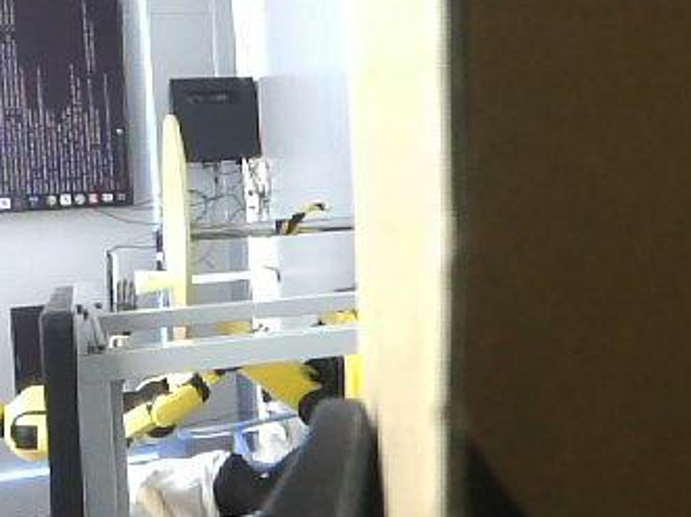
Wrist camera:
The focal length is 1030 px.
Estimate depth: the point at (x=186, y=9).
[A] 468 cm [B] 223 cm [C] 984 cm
A
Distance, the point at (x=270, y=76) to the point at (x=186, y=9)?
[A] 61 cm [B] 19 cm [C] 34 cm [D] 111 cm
A
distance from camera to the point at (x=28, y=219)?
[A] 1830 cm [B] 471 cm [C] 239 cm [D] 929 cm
B
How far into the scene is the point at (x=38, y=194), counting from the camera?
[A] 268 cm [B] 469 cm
B
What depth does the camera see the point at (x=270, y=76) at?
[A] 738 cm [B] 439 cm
B
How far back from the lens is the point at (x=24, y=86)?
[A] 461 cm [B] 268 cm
A
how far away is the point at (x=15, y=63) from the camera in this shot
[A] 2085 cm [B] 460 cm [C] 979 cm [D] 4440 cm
B
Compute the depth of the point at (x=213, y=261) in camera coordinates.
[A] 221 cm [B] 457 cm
B
